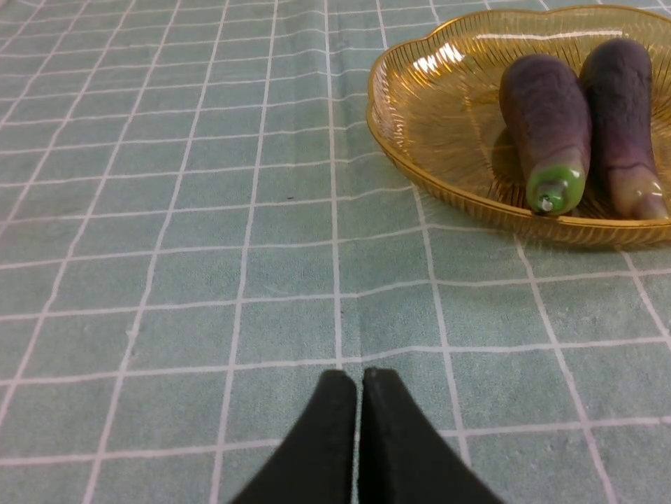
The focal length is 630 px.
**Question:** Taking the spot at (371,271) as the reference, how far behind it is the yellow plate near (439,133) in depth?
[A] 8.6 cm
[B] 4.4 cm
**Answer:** A

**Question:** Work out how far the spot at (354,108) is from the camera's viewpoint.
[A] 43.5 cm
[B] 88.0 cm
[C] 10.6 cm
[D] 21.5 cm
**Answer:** A

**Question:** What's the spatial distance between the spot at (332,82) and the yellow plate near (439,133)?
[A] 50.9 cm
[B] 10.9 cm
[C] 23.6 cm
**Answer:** B

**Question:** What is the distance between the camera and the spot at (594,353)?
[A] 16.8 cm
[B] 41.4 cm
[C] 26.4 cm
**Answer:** C

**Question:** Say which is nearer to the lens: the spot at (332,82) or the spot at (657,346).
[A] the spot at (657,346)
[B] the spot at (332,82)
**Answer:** A

